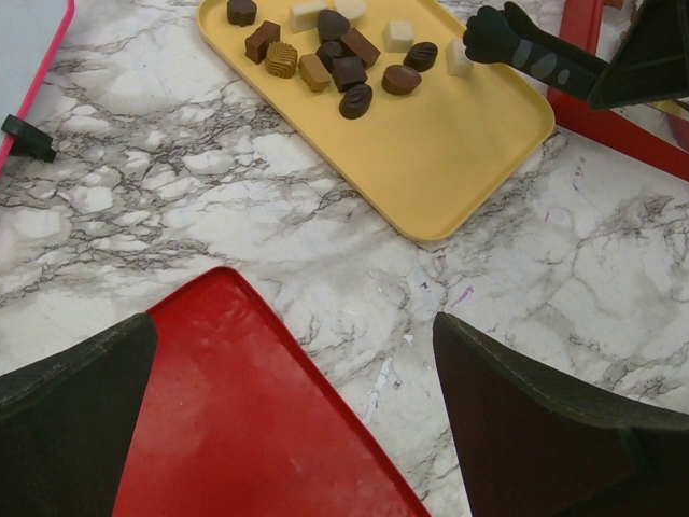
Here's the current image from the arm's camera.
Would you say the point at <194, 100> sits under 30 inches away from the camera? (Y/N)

Y

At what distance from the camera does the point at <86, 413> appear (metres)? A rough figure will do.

0.10 metres

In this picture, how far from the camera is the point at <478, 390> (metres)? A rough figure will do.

0.11 metres

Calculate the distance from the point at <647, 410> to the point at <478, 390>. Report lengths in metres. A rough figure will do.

0.04 metres

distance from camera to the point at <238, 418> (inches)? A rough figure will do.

12 inches

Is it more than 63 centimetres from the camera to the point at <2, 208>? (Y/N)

N

